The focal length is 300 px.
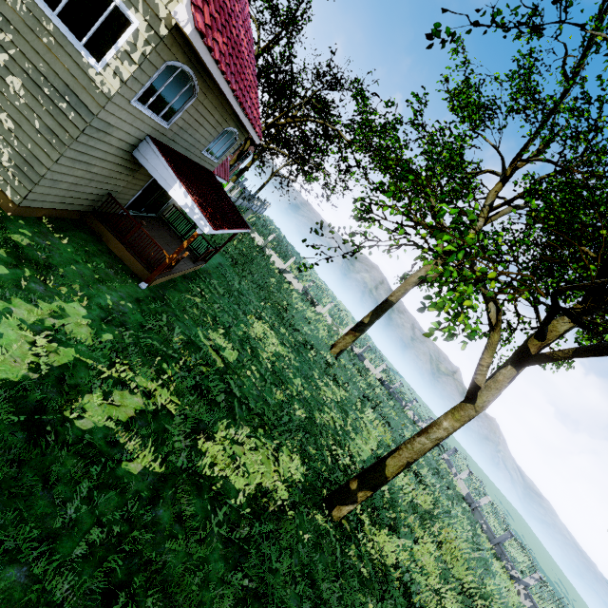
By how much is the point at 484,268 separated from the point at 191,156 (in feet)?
36.6

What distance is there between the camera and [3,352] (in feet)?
17.4

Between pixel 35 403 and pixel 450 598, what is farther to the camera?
pixel 450 598

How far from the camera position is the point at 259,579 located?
645 centimetres

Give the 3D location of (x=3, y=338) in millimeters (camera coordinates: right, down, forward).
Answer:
(-5475, 631, 5535)

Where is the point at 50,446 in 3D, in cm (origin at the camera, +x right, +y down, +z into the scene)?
(-406, 229, 488)

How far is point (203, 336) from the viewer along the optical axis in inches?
441

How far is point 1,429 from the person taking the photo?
4.63 m

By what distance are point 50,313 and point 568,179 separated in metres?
26.3

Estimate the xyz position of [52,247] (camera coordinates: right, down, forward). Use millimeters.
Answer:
(-6645, -1495, 8039)

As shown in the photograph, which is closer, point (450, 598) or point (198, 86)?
point (198, 86)

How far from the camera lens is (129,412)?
6.61 m

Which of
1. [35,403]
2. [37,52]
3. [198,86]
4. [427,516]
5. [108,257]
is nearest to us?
[35,403]

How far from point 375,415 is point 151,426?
19.0 meters

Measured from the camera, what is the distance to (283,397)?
518 inches

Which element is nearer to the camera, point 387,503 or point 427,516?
point 387,503

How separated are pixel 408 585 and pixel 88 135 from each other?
670 inches

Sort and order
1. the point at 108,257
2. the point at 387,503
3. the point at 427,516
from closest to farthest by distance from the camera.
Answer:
1. the point at 108,257
2. the point at 387,503
3. the point at 427,516

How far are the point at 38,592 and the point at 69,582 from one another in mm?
478

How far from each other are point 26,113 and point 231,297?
10194mm

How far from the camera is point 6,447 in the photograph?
14.6 feet

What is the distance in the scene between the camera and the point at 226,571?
5.95 meters

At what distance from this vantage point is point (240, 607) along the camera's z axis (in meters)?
5.73
